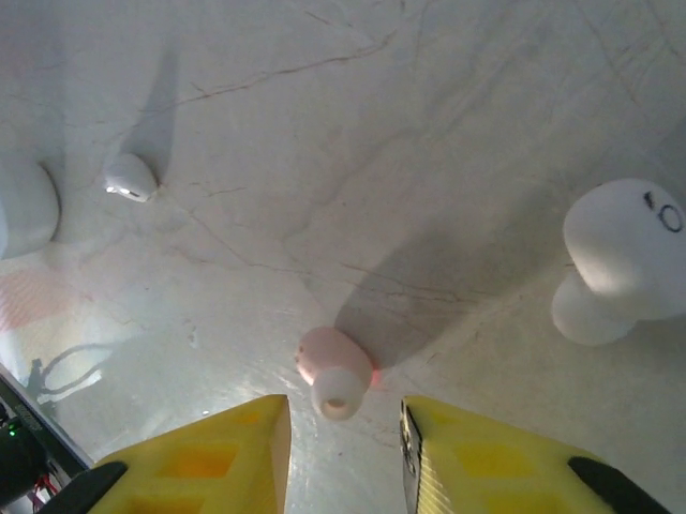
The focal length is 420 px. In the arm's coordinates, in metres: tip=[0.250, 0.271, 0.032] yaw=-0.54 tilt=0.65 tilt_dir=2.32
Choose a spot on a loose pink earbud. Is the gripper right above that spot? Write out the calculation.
Loose pink earbud: pixel (336, 375)
Going straight down, the gripper lands at: (355, 407)
Error right in the image ≈ -0.006 m
Error up in the image ≈ 0.006 m
Image right, in the arm's axes = (cos(yaw), sin(yaw)) = (cos(-0.54), sin(-0.54)) = (0.858, -0.514)
Image up, in the arm's axes = (-sin(yaw), cos(yaw)) = (0.514, 0.858)
Move = error right × image right + error up × image up = -0.006 × (0.858, -0.514) + 0.006 × (0.514, 0.858) = (-0.002, 0.008) m
Goal = tip + move = (0.250, 0.271) + (-0.002, 0.008) = (0.248, 0.279) m
Length of the move = √((-0.002)² + 0.008²) = 0.008 m
Lined up (within 0.02 m)? 0.008 < 0.02, so yes
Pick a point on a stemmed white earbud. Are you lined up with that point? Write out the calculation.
Stemmed white earbud: pixel (627, 252)
Going straight down, the gripper lands at: (355, 407)
Error right in the image ≈ 0.046 m
Error up in the image ≈ 0.043 m
Image right, in the arm's axes = (cos(yaw), sin(yaw)) = (cos(-0.54), sin(-0.54)) = (0.858, -0.514)
Image up, in the arm's axes = (-sin(yaw), cos(yaw)) = (0.514, 0.858)
Move = error right × image right + error up × image up = 0.046 × (0.858, -0.514) + 0.043 × (0.514, 0.858) = (0.062, 0.013) m
Goal = tip + move = (0.250, 0.271) + (0.062, 0.013) = (0.312, 0.284) m
Length of the move = √(0.062² + 0.013²) = 0.063 m
Lined up (within 0.02 m)? 0.063 ≥ 0.02, so no
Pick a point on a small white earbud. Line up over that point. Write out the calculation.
Small white earbud: pixel (130, 177)
Going straight down, the gripper lands at: (355, 407)
Error right in the image ≈ -0.096 m
Error up in the image ≈ 0.047 m
Image right, in the arm's axes = (cos(yaw), sin(yaw)) = (cos(-0.54), sin(-0.54)) = (0.858, -0.514)
Image up, in the arm's axes = (-sin(yaw), cos(yaw)) = (0.514, 0.858)
Move = error right × image right + error up × image up = -0.096 × (0.858, -0.514) + 0.047 × (0.514, 0.858) = (-0.058, 0.090) m
Goal = tip + move = (0.250, 0.271) + (-0.058, 0.090) = (0.192, 0.361) m
Length of the move = √((-0.058)² + 0.090²) = 0.107 m
Lined up to begin with (within 0.02 m)? 0.107 ≥ 0.02, so no
